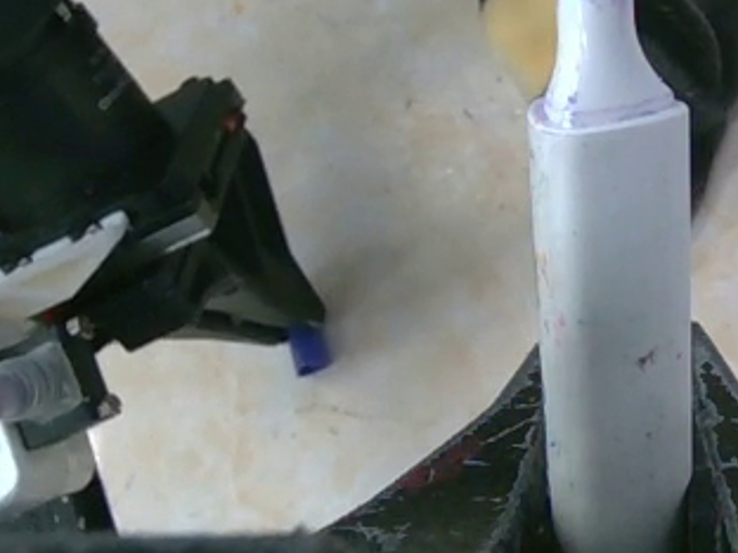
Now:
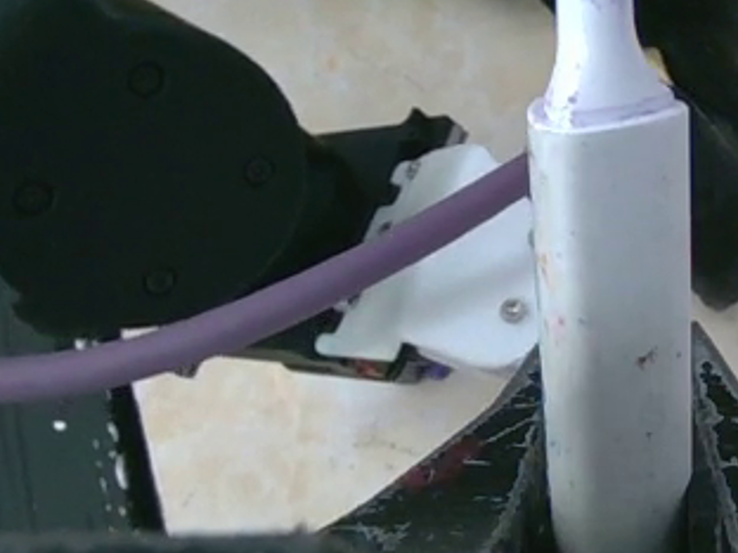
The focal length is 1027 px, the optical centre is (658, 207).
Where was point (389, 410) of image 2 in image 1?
[328, 372]
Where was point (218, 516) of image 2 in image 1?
[162, 497]
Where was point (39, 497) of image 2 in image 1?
hidden
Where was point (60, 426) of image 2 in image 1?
out of view
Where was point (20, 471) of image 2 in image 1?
out of view
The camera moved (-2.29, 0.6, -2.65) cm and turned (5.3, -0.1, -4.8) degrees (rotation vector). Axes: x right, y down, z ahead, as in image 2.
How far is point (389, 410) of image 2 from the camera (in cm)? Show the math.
Same point in image 1: (328, 372)
Lens distortion: small
Corrected for the turn = (328, 372) rotated by (-5.3, 0.1, 4.8) degrees = (307, 442)
Parallax in x = 307 - 389 = -82 px
Pixels from centre = 307 - 658 = -351 px
Depth = (focal length × move right - pixels from centre × move ahead) / parallax = (1027 × (-2.29) - (-351) × (-2.65)) / (-82) = (-2351.83 - 930.15) / (-82) = -3281.98 / (-82) = 40.0 cm
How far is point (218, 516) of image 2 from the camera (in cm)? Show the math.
Same point in image 1: (162, 497)
Lens distortion: small
Corrected for the turn = (162, 497) rotated by (-5.3, 0.1, 4.8) degrees = (123, 558)
Parallax in x = 123 - 218 = -95 px
Pixels from centre = 123 - 658 = -535 px
Depth = (focal length × move right - pixels from centre × move ahead) / parallax = (1027 × (-2.29) - (-535) × (-2.65)) / (-95) = (-2351.83 - 1417.75) / (-95) = -3769.58 / (-95) = 39.7 cm
